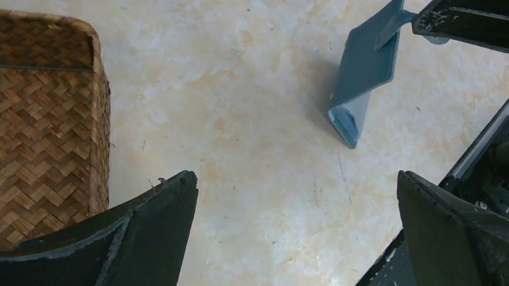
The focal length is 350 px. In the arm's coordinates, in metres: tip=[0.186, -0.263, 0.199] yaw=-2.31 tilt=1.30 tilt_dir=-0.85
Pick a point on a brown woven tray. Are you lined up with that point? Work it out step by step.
Brown woven tray: pixel (29, 83)
Spot straight below the gripper: (222, 235)
Error right in the picture ~ -0.173 m
Error up in the picture ~ 0.113 m
Picture right, in the arm's axes = (cos(yaw), sin(yaw)) = (cos(-2.31), sin(-2.31)) = (-0.674, -0.739)
Picture up, in the arm's axes = (-sin(yaw), cos(yaw)) = (0.739, -0.674)
Move = error right * picture right + error up * picture up = -0.173 * (-0.674, -0.739) + 0.113 * (0.739, -0.674) = (0.200, 0.052) m
Goal = tip + move = (0.186, -0.263) + (0.200, 0.052) = (0.386, -0.211) m
Distance to move = sqrt(0.200**2 + 0.052**2) = 0.207 m
Lined up (within 0.02 m)? 0.207 >= 0.02, so no
